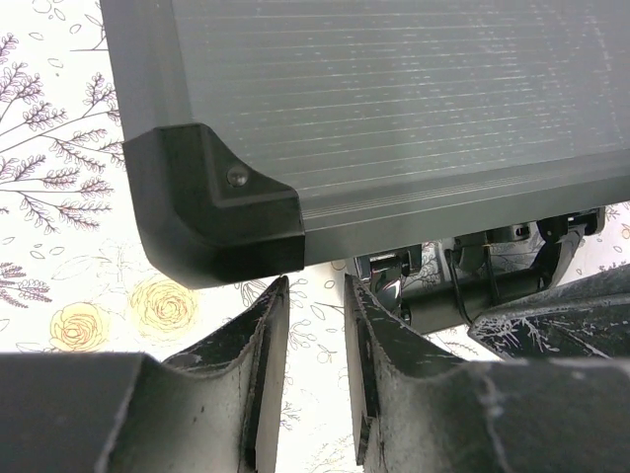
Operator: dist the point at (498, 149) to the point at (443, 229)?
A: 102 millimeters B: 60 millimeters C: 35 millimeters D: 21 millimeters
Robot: C
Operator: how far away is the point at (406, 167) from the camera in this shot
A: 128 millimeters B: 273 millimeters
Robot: A
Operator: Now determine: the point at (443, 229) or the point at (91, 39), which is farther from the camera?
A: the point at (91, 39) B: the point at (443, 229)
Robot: A
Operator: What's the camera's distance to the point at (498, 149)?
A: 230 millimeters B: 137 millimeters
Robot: B
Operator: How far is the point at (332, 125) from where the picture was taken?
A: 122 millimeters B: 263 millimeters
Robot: A
